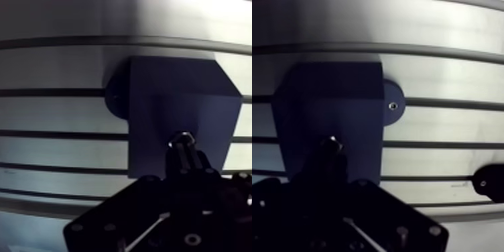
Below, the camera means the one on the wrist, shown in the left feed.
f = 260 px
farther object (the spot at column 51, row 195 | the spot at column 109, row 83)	spot at column 51, row 195
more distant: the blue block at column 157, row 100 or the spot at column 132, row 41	spot at column 132, row 41
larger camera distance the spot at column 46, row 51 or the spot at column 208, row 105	spot at column 46, row 51
